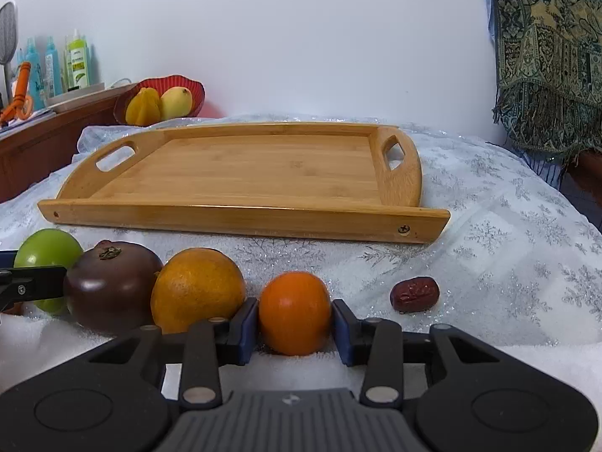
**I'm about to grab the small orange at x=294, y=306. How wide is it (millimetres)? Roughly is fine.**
30 millimeters.

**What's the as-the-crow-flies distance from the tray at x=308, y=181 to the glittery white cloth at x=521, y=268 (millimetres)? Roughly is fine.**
199 millimeters.

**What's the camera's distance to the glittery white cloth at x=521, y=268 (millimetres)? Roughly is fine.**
185 millimeters.

